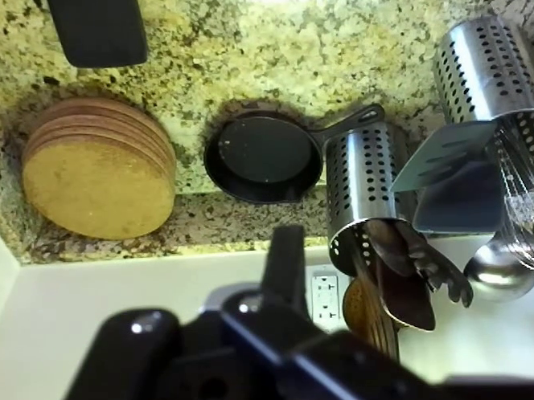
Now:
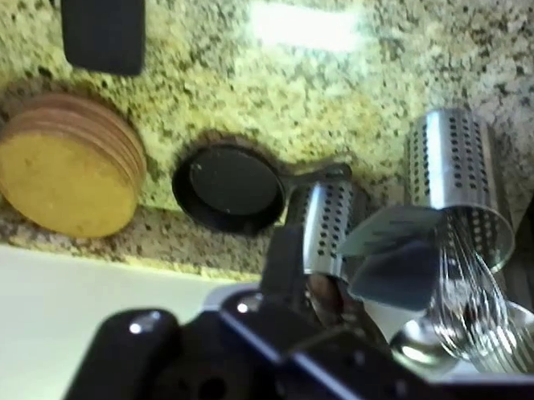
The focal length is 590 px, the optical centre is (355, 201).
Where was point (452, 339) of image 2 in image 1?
[530, 254]
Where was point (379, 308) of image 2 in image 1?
[446, 239]
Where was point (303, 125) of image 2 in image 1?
[323, 74]
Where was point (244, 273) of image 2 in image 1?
hidden
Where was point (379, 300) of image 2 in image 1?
[447, 230]
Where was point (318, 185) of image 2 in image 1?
[352, 132]
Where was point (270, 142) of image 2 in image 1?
[293, 100]
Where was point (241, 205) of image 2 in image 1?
[279, 171]
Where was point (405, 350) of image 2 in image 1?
[482, 277]
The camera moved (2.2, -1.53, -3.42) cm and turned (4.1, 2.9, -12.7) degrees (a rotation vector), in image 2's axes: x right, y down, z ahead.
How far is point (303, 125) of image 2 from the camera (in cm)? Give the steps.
In image 1: (323, 74)
Lens distortion: small
Without the rotation = (323, 74) rotated by (-4.1, -2.9, 12.7) degrees = (318, 110)
Shift in x = 318 - 303 = 15 px
Pixels from centre = 318 - 355 = -37 px
Depth = (focal length * move right - pixels from centre * move ahead) / shift = (590 * 2.2 - (-37) * (-3.42)) / 15 = (1298 - 126.54) / 15 = 1171.46 / 15 = 78.1 cm
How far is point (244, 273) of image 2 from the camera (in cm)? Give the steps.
In image 1: hidden, so can't triangulate
Depth by eye ~ 83.5 cm
